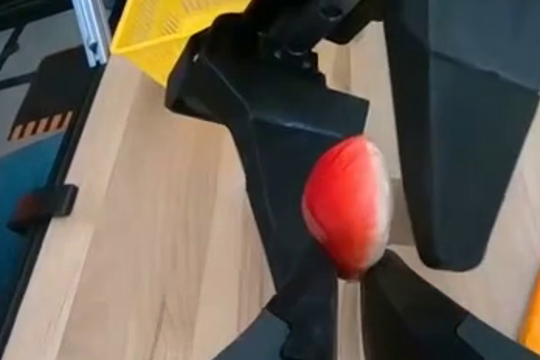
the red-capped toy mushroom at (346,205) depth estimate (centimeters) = 9.1
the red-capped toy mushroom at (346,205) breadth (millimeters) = 17
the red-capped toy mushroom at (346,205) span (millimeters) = 27
